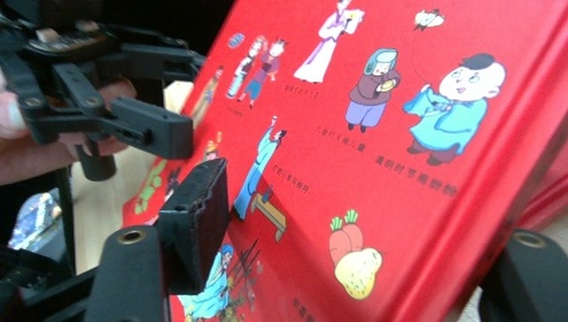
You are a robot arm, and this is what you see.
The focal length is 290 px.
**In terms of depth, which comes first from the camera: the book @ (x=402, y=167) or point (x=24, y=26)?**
The book @ (x=402, y=167)

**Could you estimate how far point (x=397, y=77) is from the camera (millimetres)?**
67 mm

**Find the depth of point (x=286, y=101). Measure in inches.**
3.8 in

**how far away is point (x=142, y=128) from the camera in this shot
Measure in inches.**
5.5 in

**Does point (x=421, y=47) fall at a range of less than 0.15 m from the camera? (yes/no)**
Yes

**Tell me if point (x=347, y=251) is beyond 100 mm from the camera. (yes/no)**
No

